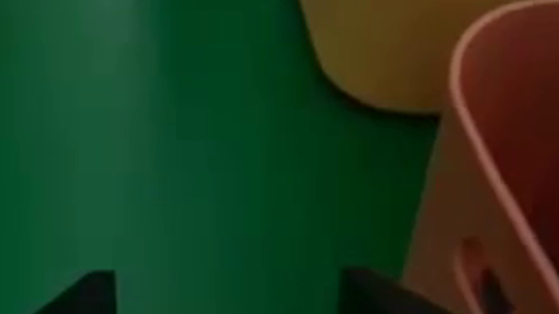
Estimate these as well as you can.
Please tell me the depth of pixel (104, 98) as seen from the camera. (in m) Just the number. 0.331
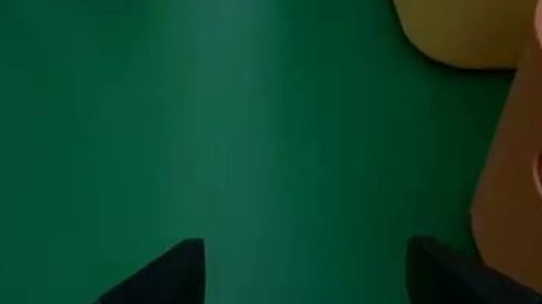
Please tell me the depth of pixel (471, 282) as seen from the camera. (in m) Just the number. 0.081
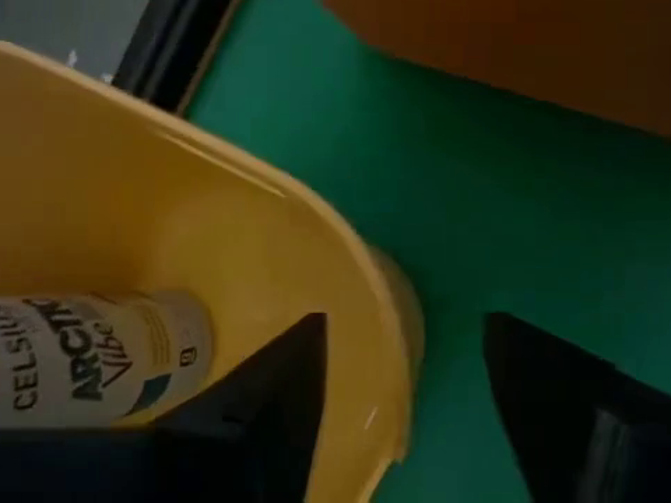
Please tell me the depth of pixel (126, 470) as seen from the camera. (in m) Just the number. 0.037
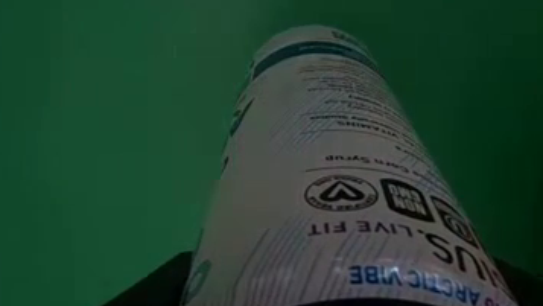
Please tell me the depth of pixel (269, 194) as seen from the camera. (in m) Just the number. 0.086
